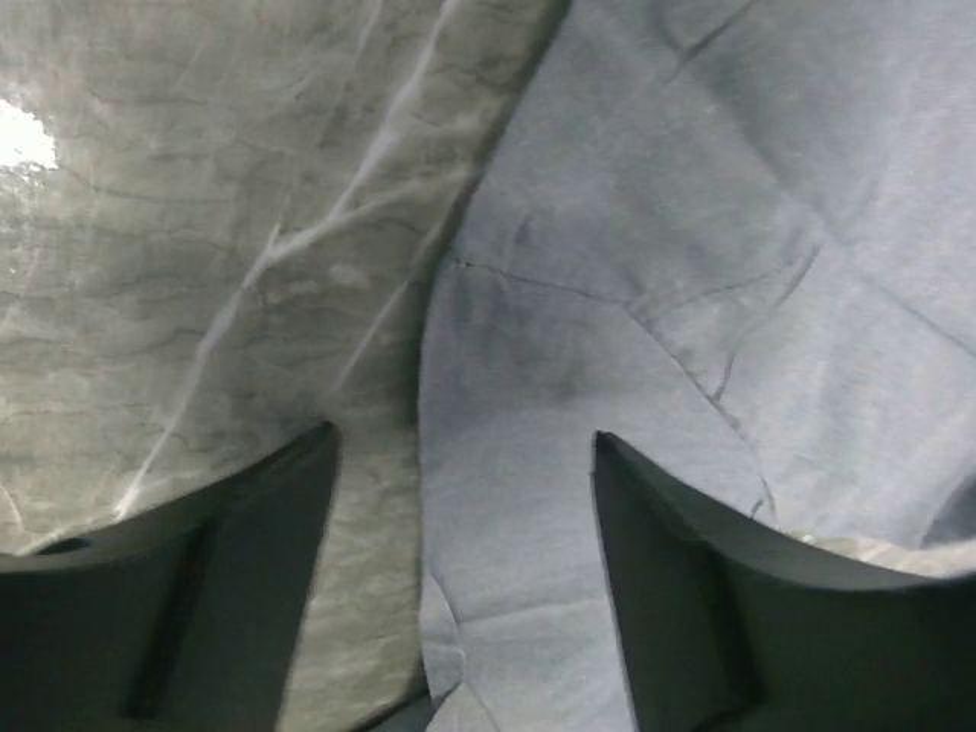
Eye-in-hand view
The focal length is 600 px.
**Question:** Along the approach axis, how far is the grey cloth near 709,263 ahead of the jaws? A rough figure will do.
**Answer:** About 4 centimetres.

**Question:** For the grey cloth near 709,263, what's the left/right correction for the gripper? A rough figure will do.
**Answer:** 7 centimetres to the right.

